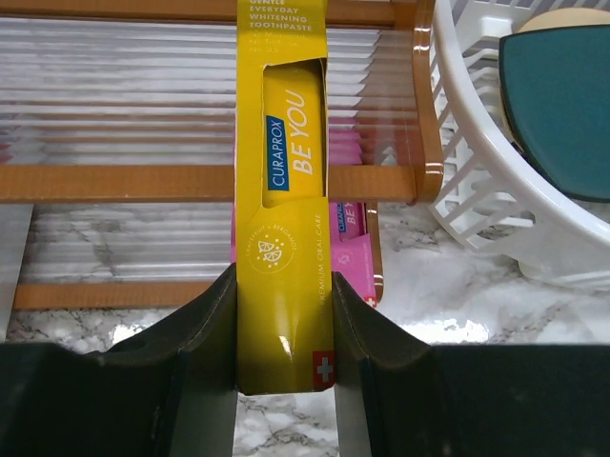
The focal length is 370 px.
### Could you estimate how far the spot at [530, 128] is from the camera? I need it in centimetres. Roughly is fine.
Approx. 32 cm.

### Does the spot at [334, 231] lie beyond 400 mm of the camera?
No.

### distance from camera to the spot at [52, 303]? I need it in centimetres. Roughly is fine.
Approx. 31 cm.

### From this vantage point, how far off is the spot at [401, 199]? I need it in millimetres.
Approx. 212 mm.

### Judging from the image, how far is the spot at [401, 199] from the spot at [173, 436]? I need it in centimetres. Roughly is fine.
Approx. 18 cm.

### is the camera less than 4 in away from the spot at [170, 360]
Yes.

